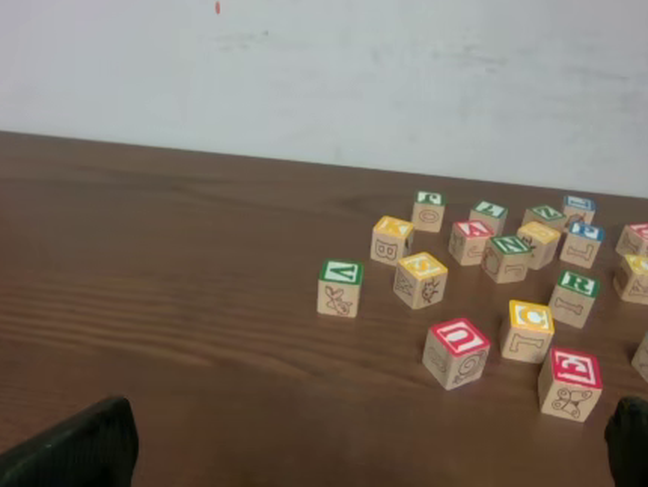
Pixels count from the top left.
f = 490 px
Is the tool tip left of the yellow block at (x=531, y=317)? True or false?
true

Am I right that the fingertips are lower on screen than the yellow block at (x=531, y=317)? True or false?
true

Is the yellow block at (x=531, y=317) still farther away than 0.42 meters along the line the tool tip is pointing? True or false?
false

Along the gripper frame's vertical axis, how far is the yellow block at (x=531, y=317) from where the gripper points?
0.117 meters down

